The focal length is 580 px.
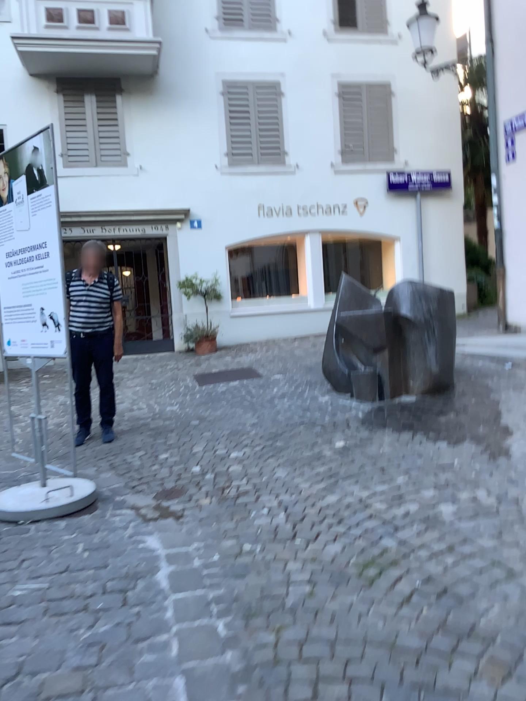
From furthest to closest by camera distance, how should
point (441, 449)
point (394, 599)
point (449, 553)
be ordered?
point (441, 449), point (449, 553), point (394, 599)

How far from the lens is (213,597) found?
242 cm

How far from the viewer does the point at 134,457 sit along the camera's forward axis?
457 cm

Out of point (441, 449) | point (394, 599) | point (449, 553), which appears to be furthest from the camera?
point (441, 449)

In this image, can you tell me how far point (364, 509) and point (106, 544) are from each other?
1363 mm

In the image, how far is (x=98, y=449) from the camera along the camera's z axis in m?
4.85

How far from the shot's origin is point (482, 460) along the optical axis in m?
3.64

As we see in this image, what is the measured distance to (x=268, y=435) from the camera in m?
4.68

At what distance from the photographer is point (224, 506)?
3406 mm

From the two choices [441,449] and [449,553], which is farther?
[441,449]

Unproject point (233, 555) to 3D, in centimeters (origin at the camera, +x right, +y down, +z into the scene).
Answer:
(-14, 102, 278)

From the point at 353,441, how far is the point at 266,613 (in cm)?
217

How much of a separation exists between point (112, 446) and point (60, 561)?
212cm

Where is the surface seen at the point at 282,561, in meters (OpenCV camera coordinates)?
(0.09, 1.00, 2.66)

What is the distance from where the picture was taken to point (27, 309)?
3.82 metres

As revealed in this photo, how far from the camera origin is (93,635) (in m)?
2.18

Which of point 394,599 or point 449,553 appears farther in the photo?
point 449,553

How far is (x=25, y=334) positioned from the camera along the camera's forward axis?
379cm

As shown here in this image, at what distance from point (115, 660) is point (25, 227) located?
2716 millimetres

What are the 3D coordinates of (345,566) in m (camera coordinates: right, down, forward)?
(0.37, 0.99, 2.55)

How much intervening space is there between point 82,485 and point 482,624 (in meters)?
2.56

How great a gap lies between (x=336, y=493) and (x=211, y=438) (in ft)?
5.55
